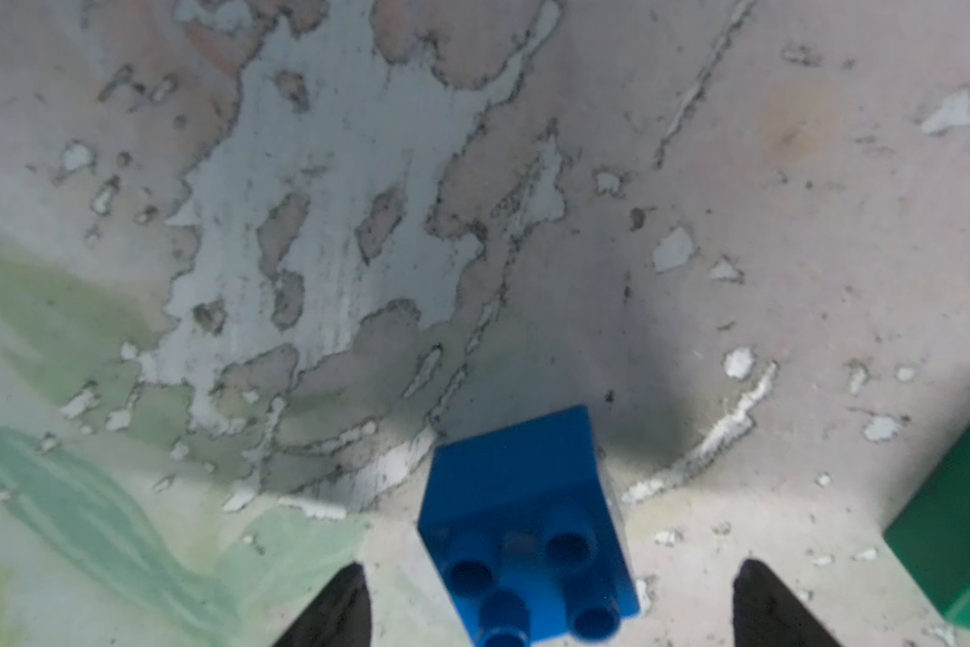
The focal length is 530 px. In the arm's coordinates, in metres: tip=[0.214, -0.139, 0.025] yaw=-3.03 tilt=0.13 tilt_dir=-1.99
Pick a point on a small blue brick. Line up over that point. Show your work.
Small blue brick: pixel (523, 524)
Where the gripper would land: (551, 570)
Error right in the picture ≈ -0.005 m
Error up in the picture ≈ 0.014 m
Picture right, in the arm's axes = (cos(yaw), sin(yaw)) = (cos(-3.03), sin(-3.03)) = (-0.994, -0.111)
Picture up, in the arm's axes = (-sin(yaw), cos(yaw)) = (0.111, -0.994)
Move = error right × picture right + error up × picture up = -0.005 × (-0.994, -0.111) + 0.014 × (0.111, -0.994) = (0.007, -0.013) m
Goal = tip + move = (0.214, -0.139) + (0.007, -0.013) = (0.221, -0.152) m
Length of the move = √(0.007² + (-0.013)²) = 0.015 m
Lined up before moving (within 0.02 m)? 0.015 < 0.02, so yes
